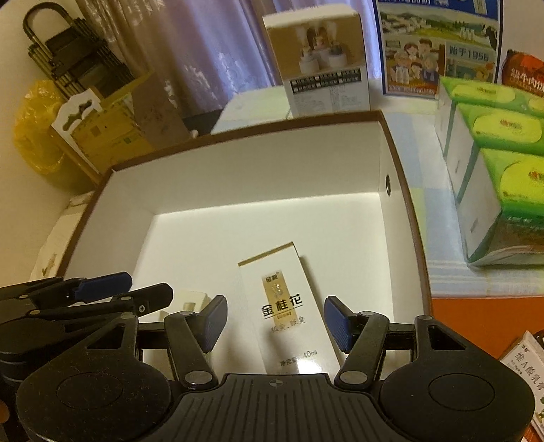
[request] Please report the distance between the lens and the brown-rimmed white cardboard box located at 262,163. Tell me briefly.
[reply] Looks like 292mm.
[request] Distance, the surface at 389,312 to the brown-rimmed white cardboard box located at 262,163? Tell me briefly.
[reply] Just about 206mm.
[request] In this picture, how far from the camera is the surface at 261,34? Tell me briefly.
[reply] 1091mm.
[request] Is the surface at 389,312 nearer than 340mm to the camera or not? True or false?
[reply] True.
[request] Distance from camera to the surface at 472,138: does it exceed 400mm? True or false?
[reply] False.
